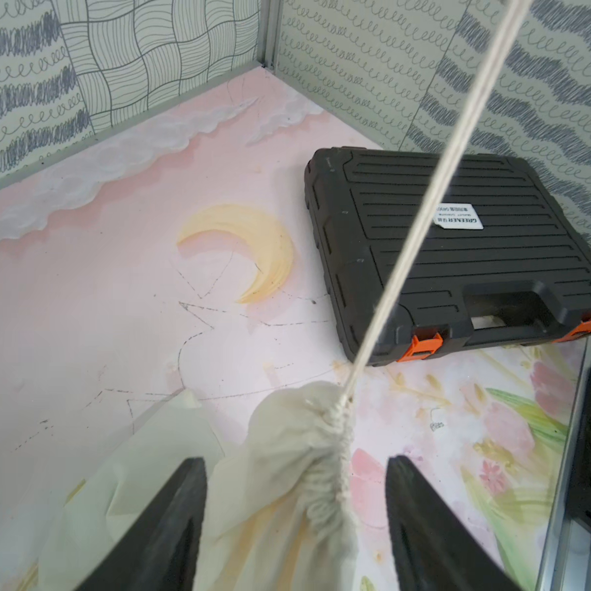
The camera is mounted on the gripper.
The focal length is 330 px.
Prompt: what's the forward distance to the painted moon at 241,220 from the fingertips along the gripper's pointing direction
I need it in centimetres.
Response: 39

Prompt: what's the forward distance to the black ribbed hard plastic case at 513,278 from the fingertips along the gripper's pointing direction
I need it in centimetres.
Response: 29

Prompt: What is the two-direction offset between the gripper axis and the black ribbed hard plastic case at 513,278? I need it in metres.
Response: right by 0.26, then down by 0.08

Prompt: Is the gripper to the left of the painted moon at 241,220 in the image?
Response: no

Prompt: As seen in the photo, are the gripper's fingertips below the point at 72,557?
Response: no

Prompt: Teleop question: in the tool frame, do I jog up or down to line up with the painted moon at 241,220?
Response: down

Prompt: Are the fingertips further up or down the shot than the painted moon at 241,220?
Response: down

